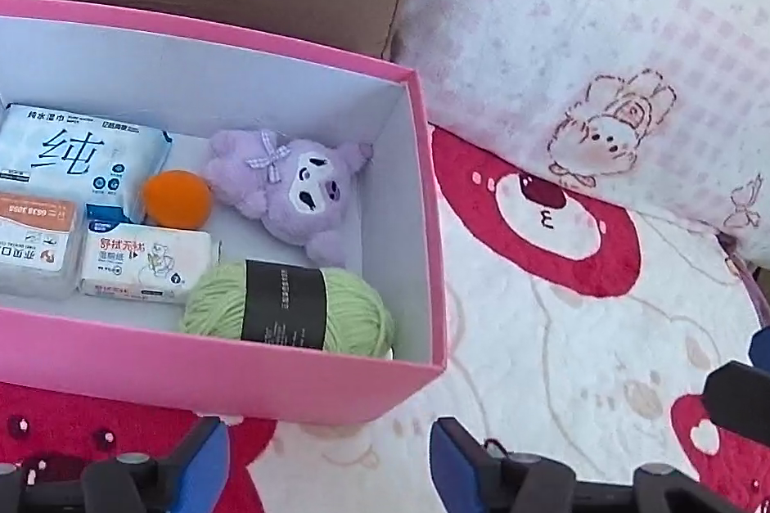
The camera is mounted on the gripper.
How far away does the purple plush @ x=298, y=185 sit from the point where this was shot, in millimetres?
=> 393 millimetres
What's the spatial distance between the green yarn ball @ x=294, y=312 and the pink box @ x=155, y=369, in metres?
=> 0.08 metres
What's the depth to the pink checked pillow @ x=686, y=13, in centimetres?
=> 39 centimetres
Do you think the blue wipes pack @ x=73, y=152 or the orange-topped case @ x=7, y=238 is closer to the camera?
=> the orange-topped case
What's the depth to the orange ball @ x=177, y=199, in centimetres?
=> 37 centimetres
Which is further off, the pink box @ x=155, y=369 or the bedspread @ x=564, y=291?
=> the bedspread
